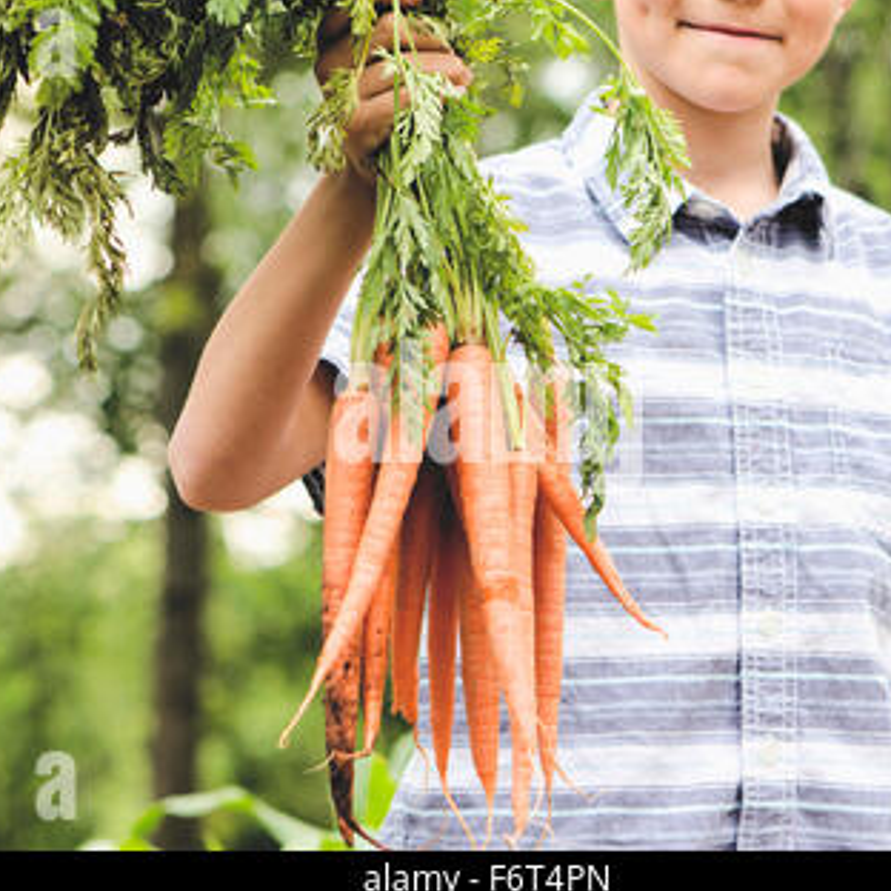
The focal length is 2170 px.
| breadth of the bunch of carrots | 12 cm |
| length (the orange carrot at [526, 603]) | 18 cm |
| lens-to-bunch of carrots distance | 92 cm |
